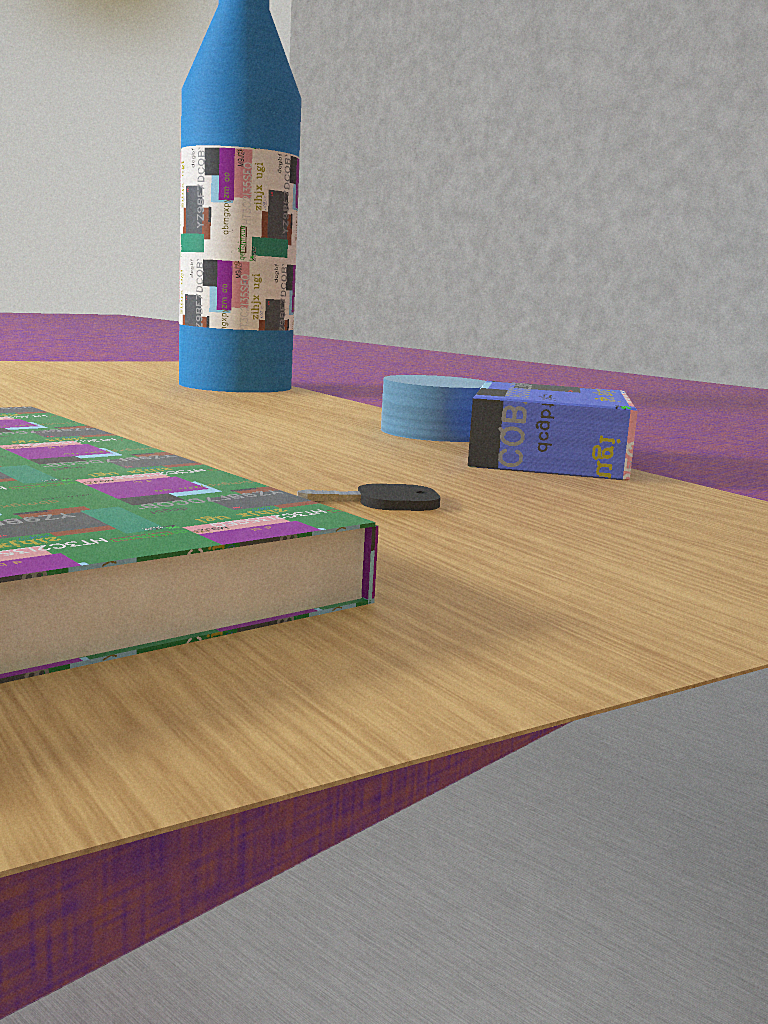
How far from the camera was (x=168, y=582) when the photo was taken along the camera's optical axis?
0.657ft

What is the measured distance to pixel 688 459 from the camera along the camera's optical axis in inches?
18.92

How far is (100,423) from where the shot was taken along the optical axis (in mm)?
481

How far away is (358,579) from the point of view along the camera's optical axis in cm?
23.4

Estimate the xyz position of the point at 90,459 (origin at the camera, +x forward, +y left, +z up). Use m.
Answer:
(0.286, 0.085, 0.015)

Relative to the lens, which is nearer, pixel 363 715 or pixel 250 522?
pixel 363 715

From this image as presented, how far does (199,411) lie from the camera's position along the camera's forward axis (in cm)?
54.1

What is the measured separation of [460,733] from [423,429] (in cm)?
32.6

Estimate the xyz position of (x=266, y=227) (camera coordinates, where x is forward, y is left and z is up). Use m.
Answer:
(0.621, 0.074, 0.179)

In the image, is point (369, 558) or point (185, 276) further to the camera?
point (185, 276)

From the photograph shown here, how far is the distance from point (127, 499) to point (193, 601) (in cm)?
4.6

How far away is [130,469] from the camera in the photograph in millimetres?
275

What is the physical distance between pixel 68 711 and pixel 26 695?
0.01 m

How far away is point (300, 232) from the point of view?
18.501ft

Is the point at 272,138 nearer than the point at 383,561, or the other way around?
the point at 383,561

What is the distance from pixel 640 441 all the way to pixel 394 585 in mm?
316

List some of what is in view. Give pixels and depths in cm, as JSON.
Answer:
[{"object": "box", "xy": [552, 430], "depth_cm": 41.1}, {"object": "cylinder", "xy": [428, 407], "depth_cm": 48.3}]

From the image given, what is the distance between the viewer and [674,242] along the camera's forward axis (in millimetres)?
3823
